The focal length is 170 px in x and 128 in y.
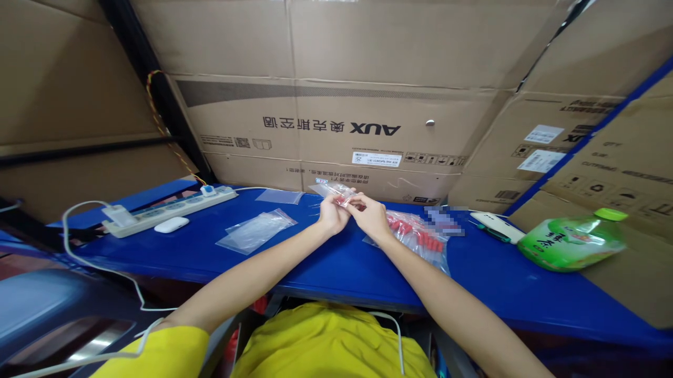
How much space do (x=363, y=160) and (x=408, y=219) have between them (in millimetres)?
261

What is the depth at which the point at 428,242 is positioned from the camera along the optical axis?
0.414 m

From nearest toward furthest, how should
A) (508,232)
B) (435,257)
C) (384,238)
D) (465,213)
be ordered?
(384,238) → (435,257) → (508,232) → (465,213)

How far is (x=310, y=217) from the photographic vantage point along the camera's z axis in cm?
50.8

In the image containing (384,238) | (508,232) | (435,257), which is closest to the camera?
(384,238)

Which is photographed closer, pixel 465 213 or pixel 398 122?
pixel 398 122

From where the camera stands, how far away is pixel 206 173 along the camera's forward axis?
0.645 metres

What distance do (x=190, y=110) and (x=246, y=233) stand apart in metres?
0.505

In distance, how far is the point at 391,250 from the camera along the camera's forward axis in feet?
1.070

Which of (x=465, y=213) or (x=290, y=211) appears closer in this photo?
(x=290, y=211)

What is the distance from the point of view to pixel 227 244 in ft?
1.282

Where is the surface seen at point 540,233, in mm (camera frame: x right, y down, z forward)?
(468, 132, 393)

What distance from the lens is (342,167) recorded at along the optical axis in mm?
553

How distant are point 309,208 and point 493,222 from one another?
2.015ft

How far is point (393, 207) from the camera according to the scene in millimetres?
625

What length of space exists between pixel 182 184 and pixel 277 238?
47.5 centimetres

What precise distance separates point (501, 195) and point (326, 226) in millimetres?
628

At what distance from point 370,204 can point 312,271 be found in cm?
21.7

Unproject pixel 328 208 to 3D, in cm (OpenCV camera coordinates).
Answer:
(-2.8, 5.5, 38.5)

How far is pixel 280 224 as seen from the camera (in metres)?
0.464

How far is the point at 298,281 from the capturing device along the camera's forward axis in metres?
0.323

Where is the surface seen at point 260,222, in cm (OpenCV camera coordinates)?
(-22.4, 11.6, 46.3)
